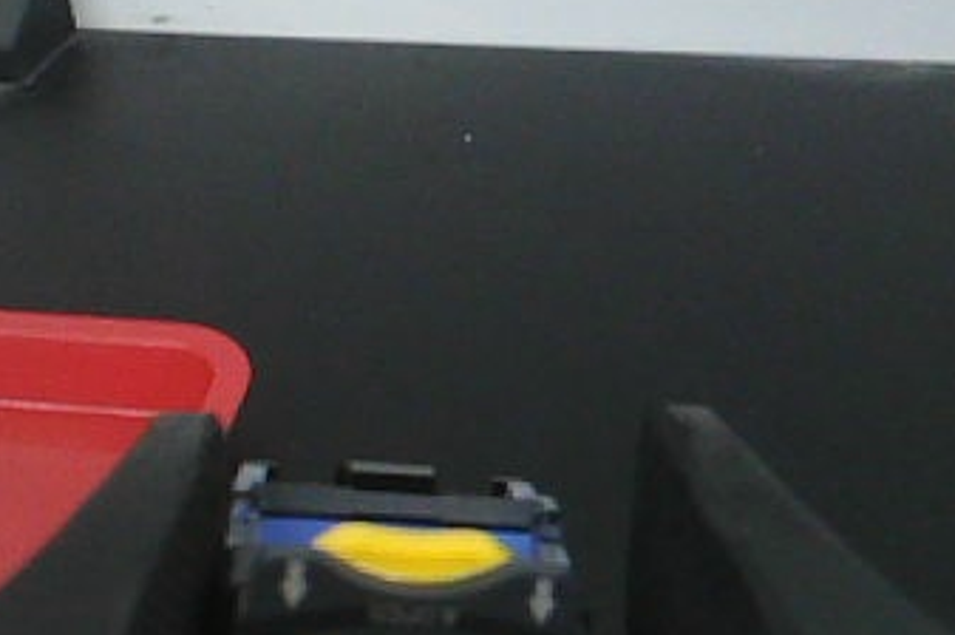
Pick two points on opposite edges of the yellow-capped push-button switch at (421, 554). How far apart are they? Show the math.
True size ≈ 1.3 cm
Opposite edges: (315, 548), (510, 559)
Size in pixels = sqrt((510 - 315)^2 + (559 - 548)^2) = 195 px
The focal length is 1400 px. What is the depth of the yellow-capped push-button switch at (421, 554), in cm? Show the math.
Depth = focal length * true size / size in pixels = 1400 * 1.3 / 195 = 9.3 cm
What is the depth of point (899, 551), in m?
0.488
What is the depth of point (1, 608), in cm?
8.6
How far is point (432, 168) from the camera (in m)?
0.738
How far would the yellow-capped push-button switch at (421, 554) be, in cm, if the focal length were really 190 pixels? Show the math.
Depth = focal length * true size / size in pixels = 190 * 1.3 / 195 = 1.3 cm
